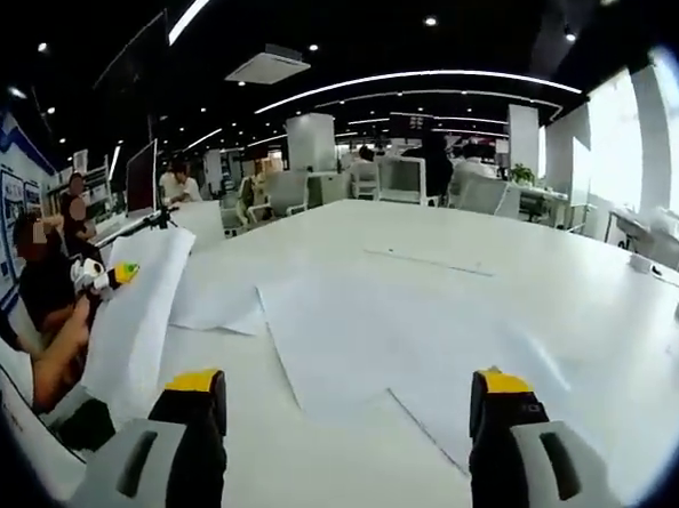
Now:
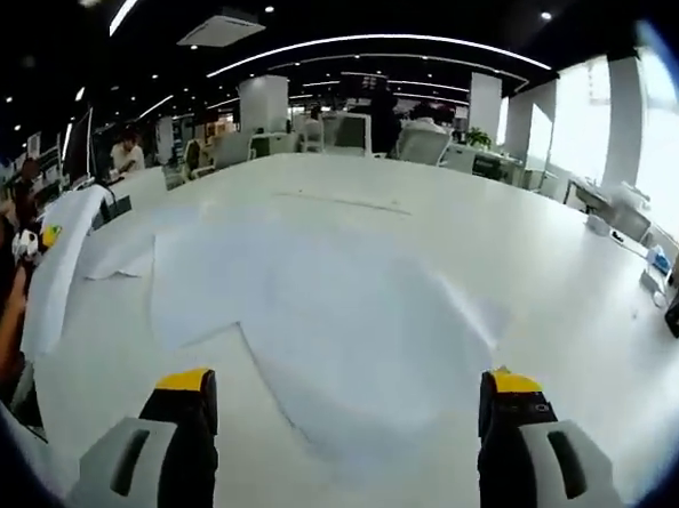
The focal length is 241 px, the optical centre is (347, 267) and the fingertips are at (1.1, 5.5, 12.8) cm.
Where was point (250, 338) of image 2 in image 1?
[405, 401]
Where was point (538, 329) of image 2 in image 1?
[600, 375]
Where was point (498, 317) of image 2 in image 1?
[572, 367]
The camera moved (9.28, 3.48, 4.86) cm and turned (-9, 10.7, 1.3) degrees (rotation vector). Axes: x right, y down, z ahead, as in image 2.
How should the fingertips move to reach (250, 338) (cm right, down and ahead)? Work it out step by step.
Same point in image 1: (405, 401)
Lens distortion: too large to triangulate
Depth by eye ≈ 17.1 cm
Right of the camera ≈ -7.6 cm
Down from the camera ≈ 5.6 cm
Offset = (right, down, depth) - fingertips = (-7.6, 5.6, 17.1) - (1.1, 5.5, 12.8) = (-8.7, 0.1, 4.3) cm
Between the fingers? no
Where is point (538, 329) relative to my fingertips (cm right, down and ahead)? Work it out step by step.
Same point in image 1: (600, 375)
Lens distortion: too large to triangulate
Depth by eye ≈ 17.3 cm
Right of the camera ≈ 18.5 cm
Down from the camera ≈ 6.0 cm
Offset = (right, down, depth) - fingertips = (18.5, 6.0, 17.3) - (1.1, 5.5, 12.8) = (17.4, 0.5, 4.5) cm
Between the fingers? no
